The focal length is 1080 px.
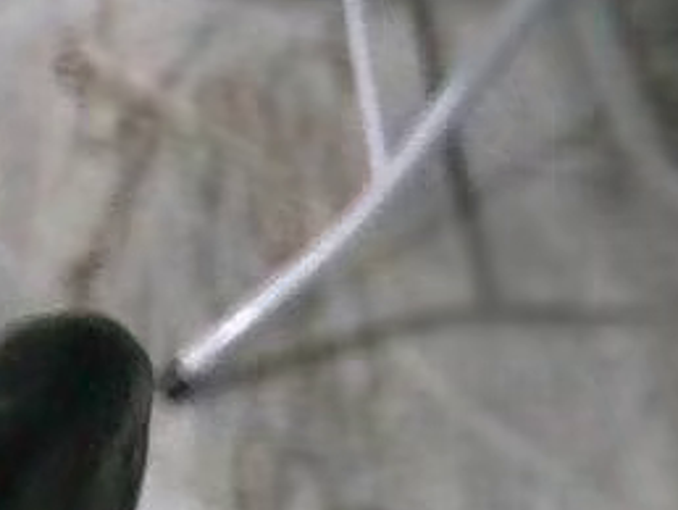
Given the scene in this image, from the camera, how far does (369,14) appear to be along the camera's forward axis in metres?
1.193

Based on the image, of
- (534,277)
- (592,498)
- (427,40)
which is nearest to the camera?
(592,498)

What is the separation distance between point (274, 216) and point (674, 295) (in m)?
0.374

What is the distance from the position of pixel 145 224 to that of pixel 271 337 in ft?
0.568

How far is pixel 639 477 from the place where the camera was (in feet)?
2.786

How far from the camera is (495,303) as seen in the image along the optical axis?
0.953m

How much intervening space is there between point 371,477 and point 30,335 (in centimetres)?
78.2

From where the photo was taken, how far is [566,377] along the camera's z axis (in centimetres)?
90.5

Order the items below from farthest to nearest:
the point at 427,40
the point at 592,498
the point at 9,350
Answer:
1. the point at 427,40
2. the point at 592,498
3. the point at 9,350

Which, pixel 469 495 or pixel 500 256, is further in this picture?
pixel 500 256

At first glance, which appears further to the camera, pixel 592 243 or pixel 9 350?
pixel 592 243

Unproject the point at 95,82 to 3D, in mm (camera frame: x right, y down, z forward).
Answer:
(-242, -171, 1125)

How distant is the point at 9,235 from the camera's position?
3.287ft

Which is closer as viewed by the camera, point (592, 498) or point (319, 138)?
point (592, 498)

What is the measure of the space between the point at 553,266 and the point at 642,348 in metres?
0.114

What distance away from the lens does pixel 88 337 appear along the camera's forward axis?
3.63 inches

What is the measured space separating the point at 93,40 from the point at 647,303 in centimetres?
63.1

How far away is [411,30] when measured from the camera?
3.877 feet

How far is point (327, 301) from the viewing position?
95.7cm

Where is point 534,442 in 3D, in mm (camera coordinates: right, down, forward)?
(161, 155, 869)

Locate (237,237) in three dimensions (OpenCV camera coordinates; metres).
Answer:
(-0.090, -0.014, 1.001)

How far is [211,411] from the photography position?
0.889 m

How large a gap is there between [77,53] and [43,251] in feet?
0.855
